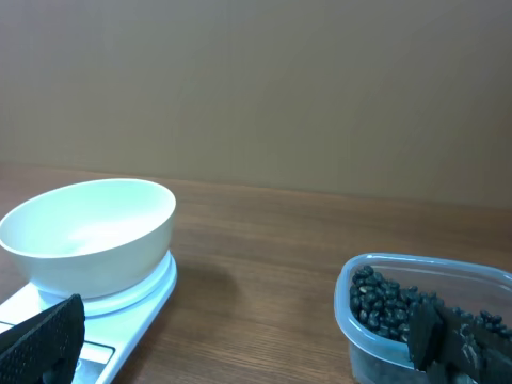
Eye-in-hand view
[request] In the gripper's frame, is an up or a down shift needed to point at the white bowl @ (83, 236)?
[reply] Down.
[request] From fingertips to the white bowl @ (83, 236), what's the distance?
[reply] 36.4 cm.
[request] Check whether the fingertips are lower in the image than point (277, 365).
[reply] No.
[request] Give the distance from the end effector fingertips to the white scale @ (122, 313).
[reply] 27.2 cm.
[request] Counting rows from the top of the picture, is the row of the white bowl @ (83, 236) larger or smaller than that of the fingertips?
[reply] Smaller.
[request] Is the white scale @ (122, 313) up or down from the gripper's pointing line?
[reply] Down.
